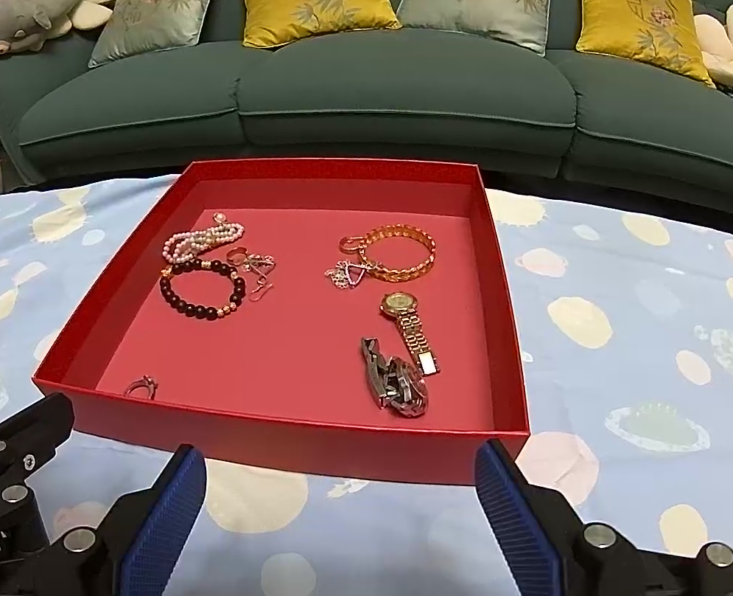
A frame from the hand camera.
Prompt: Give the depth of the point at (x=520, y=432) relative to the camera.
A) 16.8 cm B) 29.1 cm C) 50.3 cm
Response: A)

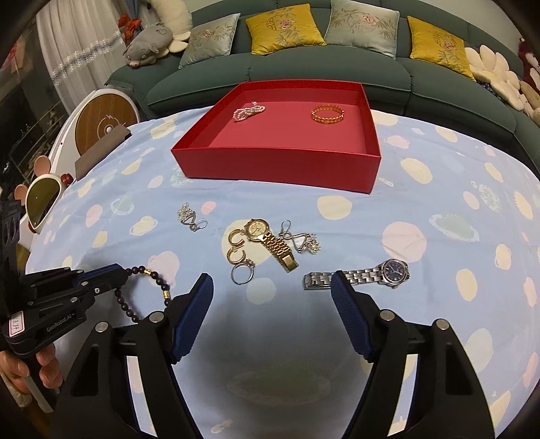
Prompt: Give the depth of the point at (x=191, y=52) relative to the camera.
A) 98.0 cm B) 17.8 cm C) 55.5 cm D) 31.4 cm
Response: A)

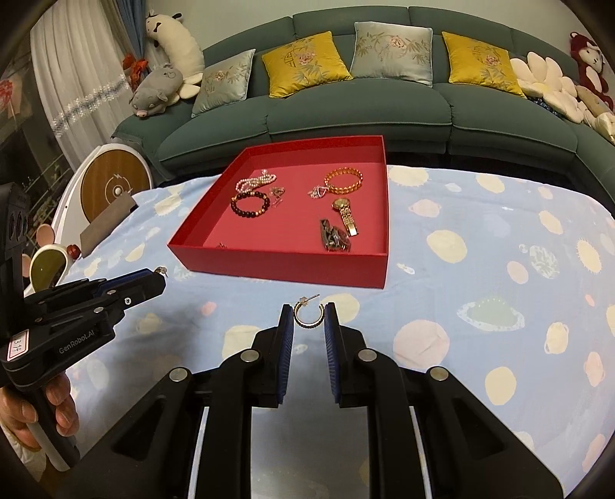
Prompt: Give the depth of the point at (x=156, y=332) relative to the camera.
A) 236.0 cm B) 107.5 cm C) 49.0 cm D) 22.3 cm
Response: D)

